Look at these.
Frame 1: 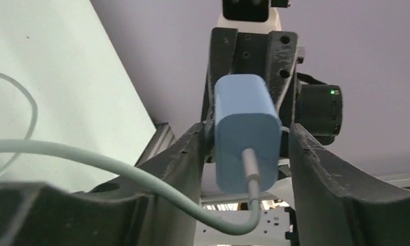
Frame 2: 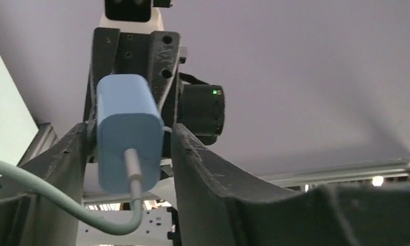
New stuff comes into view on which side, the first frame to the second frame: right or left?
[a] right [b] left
a
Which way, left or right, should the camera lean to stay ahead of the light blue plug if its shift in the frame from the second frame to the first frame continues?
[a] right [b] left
a
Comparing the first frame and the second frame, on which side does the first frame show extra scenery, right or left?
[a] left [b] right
a
